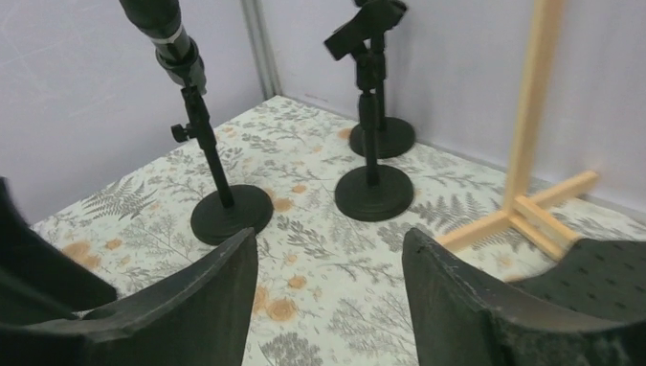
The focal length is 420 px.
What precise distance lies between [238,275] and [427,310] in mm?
54

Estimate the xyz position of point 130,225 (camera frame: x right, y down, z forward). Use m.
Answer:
(-0.274, 0.061, 0.593)

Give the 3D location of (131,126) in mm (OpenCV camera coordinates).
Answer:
(-334, -98, 728)

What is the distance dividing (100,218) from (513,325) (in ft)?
2.172

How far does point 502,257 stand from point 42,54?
0.677 m

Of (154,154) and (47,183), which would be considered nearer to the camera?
(47,183)

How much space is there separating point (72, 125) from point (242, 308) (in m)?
0.664

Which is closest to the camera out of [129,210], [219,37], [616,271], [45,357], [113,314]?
[45,357]

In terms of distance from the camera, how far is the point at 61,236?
59.6 cm

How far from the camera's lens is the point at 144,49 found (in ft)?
2.291

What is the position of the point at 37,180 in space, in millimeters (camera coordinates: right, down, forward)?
(-445, -4, 650)

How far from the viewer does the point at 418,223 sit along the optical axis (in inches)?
20.50

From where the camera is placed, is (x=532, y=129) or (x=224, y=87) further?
(x=224, y=87)

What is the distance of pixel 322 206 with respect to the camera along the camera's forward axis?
0.571 metres

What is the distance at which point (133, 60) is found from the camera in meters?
0.691

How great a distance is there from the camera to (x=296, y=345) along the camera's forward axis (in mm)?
407

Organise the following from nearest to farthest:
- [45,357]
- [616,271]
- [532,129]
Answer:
[45,357] < [616,271] < [532,129]

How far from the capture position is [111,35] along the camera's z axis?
0.654m

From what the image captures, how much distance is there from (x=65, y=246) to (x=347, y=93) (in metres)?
0.510

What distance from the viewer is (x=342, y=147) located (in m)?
0.686

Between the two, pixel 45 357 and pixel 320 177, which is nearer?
pixel 45 357

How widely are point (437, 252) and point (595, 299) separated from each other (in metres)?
0.334

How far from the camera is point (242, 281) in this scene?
4.85 inches
